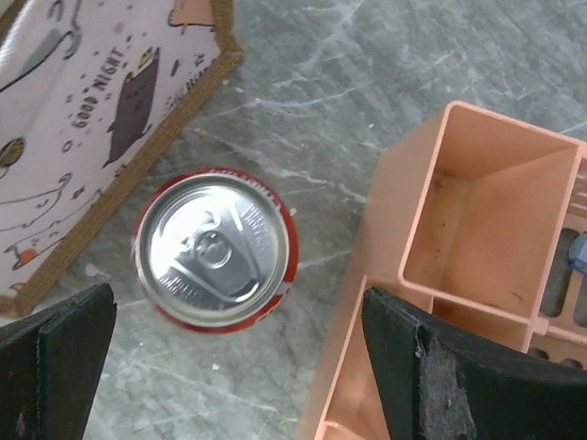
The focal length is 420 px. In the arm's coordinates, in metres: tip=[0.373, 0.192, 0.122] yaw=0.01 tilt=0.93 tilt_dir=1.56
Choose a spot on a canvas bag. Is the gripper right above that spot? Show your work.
Canvas bag: at (99, 74)
Going straight down, the gripper lands at: (244, 290)
Gap right in the image: about -0.054 m
Gap up in the image: about 0.079 m
Image right, in the arm's axes = (cos(yaw), sin(yaw)) = (cos(0.01), sin(0.01)) = (1.000, 0.010)
Image up, in the arm's axes = (-sin(yaw), cos(yaw)) = (-0.010, 1.000)
Move = gap right * image right + gap up * image up = -0.054 * (1.000, 0.010) + 0.079 * (-0.010, 1.000) = (-0.055, 0.078) m
New position = tip + move = (0.373, 0.192) + (-0.055, 0.078) = (0.318, 0.270) m
Length of the move = sqrt((-0.055)^2 + 0.078^2) = 0.095 m
Lined up (within 0.02 m)? 0.095 >= 0.02, so no
